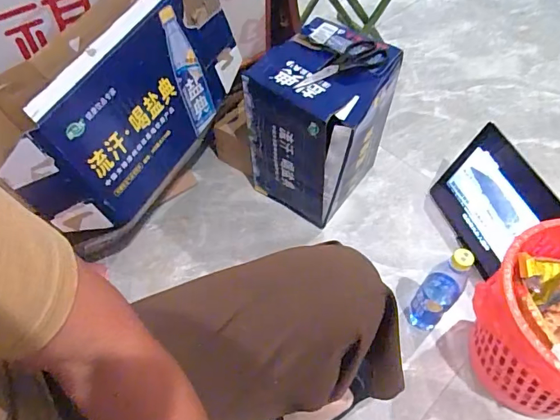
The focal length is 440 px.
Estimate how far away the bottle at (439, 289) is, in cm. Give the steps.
Edges: (469, 250), (413, 326)
Physical size ≈ 16.7 cm
Size in the image = √((469 - 413)² + (326 - 250)²) = 94 px
Depth = focal length × physical size / size in the image = 440 × 16.7 / 94 = 78.2 cm
